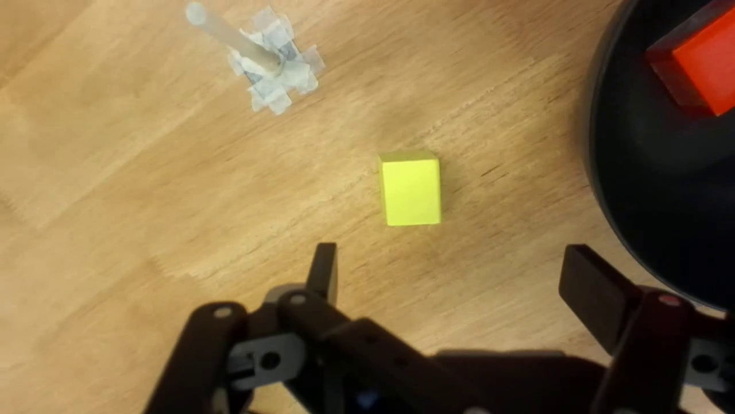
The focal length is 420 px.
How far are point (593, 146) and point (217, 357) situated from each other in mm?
146

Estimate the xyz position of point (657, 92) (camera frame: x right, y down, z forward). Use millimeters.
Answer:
(141, -57, 207)

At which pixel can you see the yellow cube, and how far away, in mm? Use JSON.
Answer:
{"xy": [411, 191], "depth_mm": 212}

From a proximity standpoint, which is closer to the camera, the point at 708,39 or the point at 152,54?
the point at 708,39

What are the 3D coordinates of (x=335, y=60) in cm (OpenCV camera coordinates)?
(-1.8, -7.9, 22.4)

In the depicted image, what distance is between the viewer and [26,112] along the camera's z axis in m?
0.26

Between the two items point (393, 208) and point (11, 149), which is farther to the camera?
point (11, 149)

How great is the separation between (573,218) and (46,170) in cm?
32.2

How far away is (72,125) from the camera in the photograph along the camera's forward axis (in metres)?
0.26

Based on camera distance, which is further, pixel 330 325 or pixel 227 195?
pixel 227 195

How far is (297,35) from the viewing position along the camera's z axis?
0.22 meters

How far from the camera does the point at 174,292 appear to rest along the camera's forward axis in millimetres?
285

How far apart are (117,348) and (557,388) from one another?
1.051 ft

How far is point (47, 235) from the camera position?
0.28m

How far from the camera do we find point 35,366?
1.063ft

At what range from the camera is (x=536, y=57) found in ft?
0.69

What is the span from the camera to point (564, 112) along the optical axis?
218 mm

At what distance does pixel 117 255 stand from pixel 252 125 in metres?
0.14
